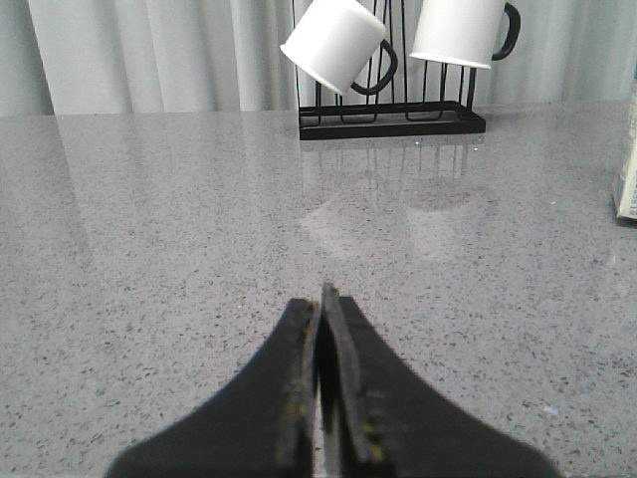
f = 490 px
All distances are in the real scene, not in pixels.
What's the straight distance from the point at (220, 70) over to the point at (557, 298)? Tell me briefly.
Roughly 62.4 centimeters.
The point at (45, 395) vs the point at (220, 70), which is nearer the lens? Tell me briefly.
The point at (45, 395), I think.
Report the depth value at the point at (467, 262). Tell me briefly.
Maybe 30.8 centimeters.
